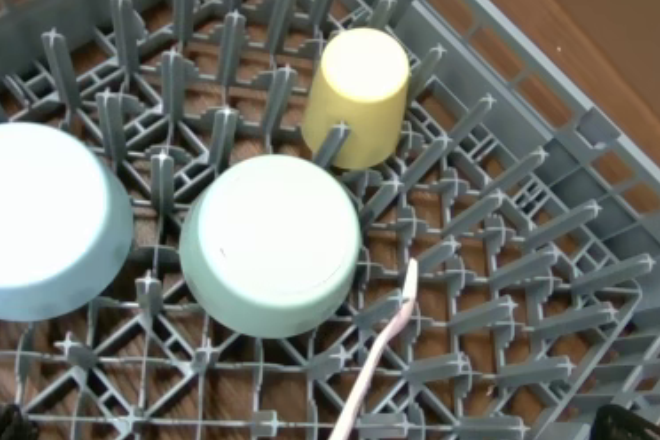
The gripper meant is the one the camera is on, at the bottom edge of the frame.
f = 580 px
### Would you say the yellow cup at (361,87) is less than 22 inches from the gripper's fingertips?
yes

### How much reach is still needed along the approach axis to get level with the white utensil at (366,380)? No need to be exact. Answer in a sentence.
Along where the gripper points, the separation between its tips and the white utensil at (366,380) is 9 inches.

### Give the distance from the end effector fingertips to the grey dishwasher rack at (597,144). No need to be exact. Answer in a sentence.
Measured at the fingertips, my distance to the grey dishwasher rack at (597,144) is 16 inches.

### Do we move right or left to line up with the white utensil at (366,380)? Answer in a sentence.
To reach the white utensil at (366,380), the hand has to go right.

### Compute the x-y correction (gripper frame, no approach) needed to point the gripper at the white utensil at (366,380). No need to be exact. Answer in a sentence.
To line the gripper up with the white utensil at (366,380) in its own frame, it should move 1 inch to the right and 7 inches down.

